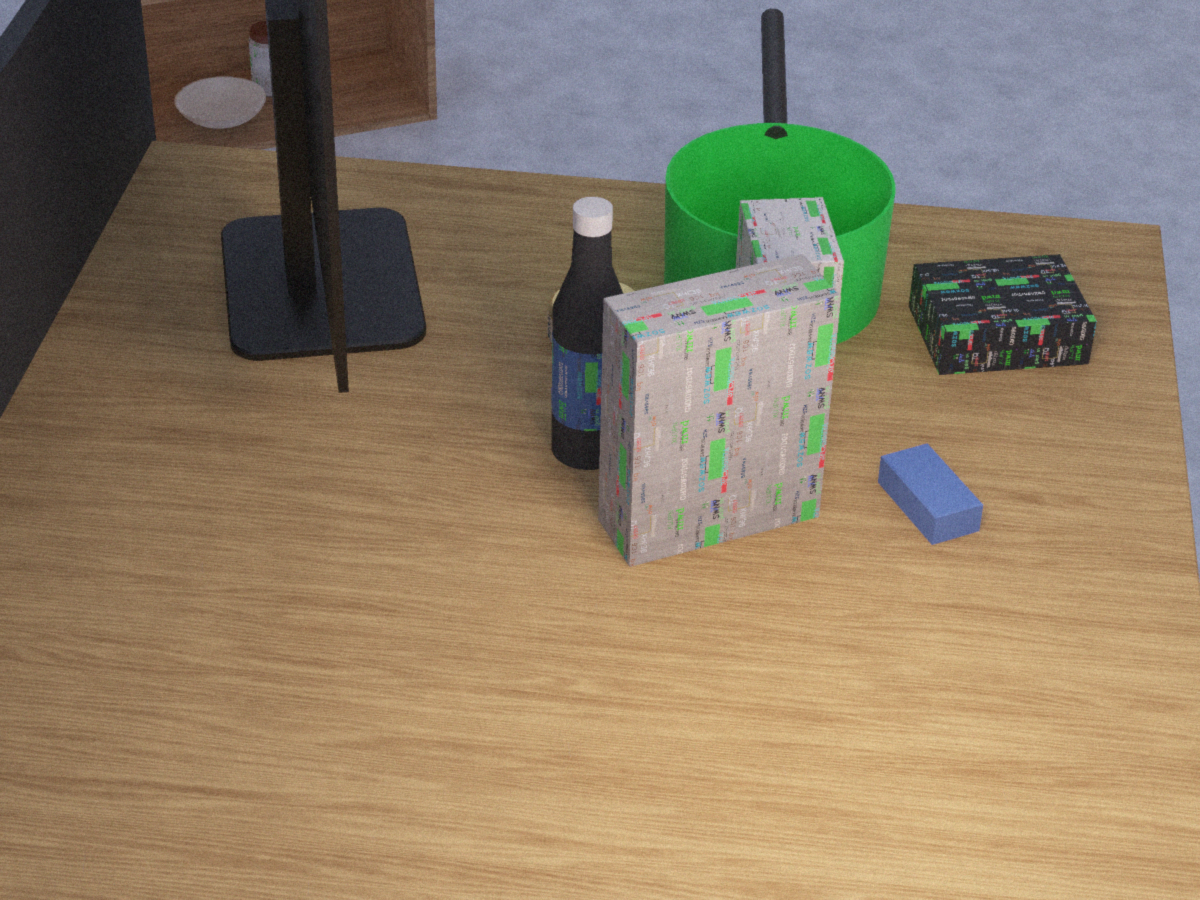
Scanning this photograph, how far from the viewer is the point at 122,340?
204.4cm

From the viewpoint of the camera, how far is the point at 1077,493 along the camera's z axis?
190.2cm

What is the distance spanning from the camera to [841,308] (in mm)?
2037

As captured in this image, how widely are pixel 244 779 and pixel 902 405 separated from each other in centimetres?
67.0

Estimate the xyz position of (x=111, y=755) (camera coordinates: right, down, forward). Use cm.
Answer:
(-34.1, 21.3, 165.0)

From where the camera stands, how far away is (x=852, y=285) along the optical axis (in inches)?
79.83

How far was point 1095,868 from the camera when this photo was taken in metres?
1.585

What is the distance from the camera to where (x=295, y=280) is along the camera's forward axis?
207.6cm

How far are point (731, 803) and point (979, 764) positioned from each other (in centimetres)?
18.1

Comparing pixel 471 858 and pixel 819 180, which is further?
pixel 819 180

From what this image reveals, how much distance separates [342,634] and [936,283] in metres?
0.636

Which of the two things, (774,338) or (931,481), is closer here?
(774,338)

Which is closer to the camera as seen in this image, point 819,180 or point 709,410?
point 709,410

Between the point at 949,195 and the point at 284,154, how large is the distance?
195.2 centimetres

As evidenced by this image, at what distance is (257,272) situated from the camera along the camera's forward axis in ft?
6.934

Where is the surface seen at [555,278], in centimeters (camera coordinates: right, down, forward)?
(-4.0, -15.5, 213.3)

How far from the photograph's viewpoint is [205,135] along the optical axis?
12.586 feet
